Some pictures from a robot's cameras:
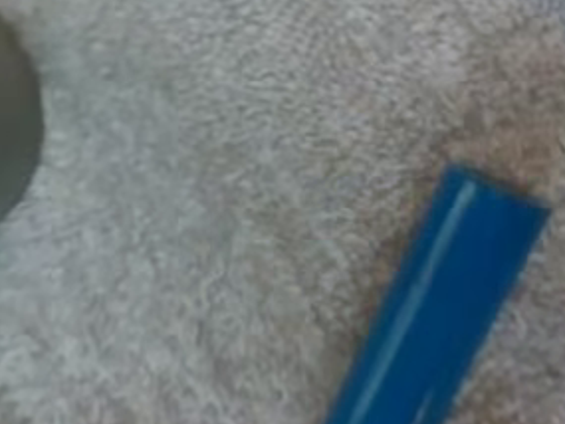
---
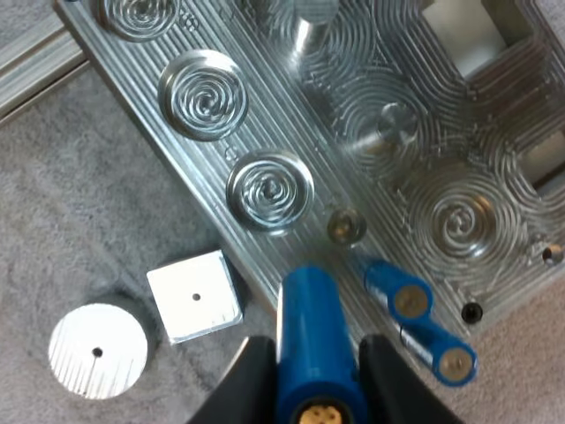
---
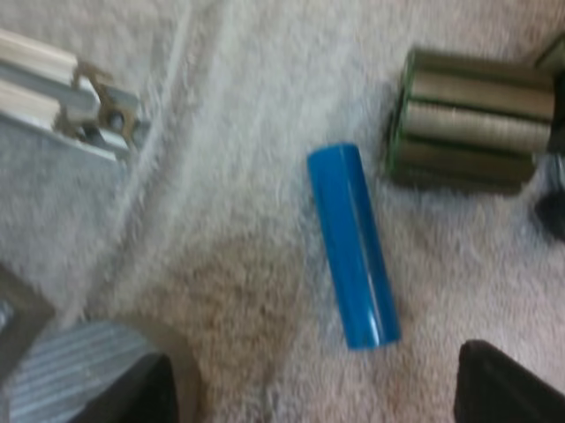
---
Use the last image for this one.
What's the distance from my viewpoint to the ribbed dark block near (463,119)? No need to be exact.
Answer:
15 centimetres
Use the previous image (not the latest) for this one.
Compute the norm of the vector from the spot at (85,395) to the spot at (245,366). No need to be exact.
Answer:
22 centimetres
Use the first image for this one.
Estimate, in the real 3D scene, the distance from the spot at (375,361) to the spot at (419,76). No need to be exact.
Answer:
5 centimetres
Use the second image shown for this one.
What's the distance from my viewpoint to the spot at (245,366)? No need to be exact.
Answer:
9 centimetres
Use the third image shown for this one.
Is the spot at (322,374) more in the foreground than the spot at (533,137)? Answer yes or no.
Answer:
no
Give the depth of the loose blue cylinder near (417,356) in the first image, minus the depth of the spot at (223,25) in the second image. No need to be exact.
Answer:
-4 centimetres
